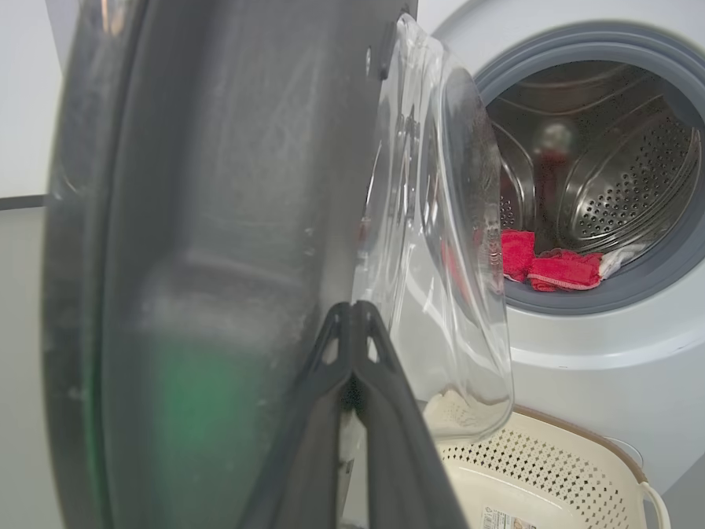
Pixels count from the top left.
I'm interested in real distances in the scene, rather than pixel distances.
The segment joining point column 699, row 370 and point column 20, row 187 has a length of 1937 mm.
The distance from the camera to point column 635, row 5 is 357 mm.
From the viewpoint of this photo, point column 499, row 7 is 400 mm away.
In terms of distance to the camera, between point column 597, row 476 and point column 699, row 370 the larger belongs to point column 597, row 476.
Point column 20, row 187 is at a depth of 1374 mm.
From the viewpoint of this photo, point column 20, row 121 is 1282 mm away.
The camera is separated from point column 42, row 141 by 1332 mm.
